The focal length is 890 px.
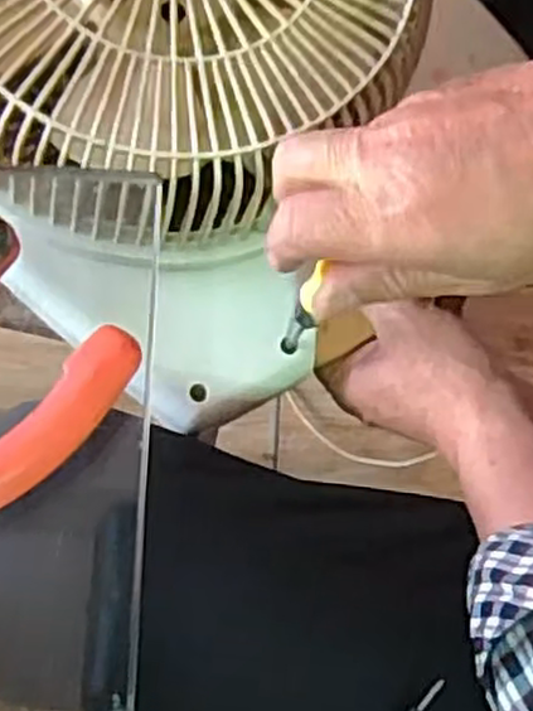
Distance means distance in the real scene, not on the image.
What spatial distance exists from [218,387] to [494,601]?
0.172m

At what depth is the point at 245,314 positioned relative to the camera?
0.456 meters

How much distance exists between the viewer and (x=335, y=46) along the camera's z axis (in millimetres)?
427

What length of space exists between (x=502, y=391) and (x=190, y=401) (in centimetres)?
14.5

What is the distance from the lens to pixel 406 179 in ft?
1.020

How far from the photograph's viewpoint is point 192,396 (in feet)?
1.444

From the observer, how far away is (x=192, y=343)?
1.460 feet

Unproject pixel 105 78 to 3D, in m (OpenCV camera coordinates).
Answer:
(-0.073, -0.121, 0.398)

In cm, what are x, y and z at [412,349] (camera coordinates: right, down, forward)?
(6.8, -0.1, 43.8)

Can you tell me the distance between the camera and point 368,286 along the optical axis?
13.55 inches

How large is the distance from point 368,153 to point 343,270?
0.043m

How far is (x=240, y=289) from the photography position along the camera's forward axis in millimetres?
457

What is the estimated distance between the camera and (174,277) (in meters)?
0.447

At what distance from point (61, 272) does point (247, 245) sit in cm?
9.5

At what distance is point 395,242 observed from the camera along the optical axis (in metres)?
0.313

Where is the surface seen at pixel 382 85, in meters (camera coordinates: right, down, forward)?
(0.050, -0.122, 0.429)
